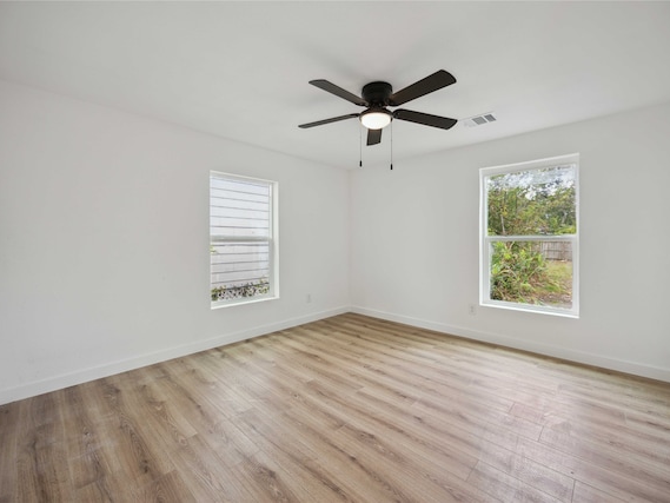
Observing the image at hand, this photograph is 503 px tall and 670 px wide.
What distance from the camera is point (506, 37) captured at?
1933 mm

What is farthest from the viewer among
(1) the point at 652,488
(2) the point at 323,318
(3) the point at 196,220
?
(2) the point at 323,318

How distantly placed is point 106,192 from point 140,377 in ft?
5.68

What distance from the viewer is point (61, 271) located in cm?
258

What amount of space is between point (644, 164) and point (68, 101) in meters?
5.18

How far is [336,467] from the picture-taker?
1728 mm

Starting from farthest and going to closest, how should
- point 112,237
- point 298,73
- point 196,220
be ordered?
point 196,220 > point 112,237 > point 298,73

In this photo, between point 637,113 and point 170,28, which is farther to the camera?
point 637,113

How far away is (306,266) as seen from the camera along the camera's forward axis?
4.72 m

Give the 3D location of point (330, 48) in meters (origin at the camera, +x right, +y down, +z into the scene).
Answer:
(-0.03, -1.31, 2.01)

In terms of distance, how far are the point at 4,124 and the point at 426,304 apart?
475 centimetres

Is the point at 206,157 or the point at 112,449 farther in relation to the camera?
the point at 206,157

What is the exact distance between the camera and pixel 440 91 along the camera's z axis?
2.55 metres

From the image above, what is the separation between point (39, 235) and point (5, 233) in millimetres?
194

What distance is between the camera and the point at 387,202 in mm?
4874

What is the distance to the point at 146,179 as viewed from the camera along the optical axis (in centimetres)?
305

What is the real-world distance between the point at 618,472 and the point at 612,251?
2164 millimetres

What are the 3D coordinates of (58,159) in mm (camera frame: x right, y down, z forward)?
(-2340, -776, 2560)

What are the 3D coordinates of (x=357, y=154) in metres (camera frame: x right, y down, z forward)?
(0.31, -1.37, 4.42)

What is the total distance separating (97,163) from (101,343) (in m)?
1.65

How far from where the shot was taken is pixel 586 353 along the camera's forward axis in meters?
3.24

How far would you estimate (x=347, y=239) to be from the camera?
5425 millimetres

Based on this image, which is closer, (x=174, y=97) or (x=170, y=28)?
(x=170, y=28)
